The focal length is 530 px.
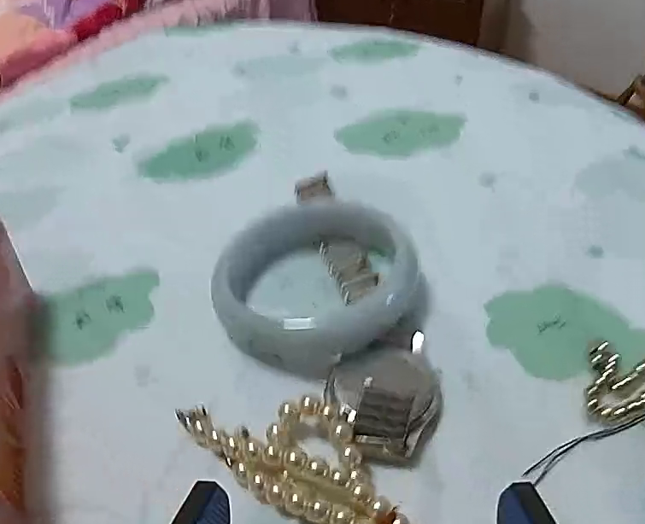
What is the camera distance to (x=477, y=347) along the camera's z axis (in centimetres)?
16.8

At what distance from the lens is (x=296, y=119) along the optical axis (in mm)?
287

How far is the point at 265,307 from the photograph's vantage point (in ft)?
0.616

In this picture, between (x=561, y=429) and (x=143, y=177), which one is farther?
(x=143, y=177)

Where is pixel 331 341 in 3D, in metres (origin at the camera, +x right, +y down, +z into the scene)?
(0.003, 0.024, 0.157)

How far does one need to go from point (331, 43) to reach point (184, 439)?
0.316m

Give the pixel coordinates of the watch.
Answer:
(389,404)

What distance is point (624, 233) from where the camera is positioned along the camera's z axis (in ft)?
0.685

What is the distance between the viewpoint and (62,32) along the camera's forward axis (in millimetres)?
911

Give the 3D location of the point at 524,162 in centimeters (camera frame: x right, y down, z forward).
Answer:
(10.0, -5.3, 24.9)

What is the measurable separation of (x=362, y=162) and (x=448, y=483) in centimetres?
16.4

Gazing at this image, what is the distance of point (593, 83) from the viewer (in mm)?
1600

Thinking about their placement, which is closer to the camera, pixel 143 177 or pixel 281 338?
pixel 281 338

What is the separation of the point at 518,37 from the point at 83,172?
69.03 inches

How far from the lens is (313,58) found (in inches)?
13.83

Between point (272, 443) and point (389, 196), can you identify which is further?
point (389, 196)

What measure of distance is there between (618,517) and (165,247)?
0.193m

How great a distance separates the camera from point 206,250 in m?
0.212
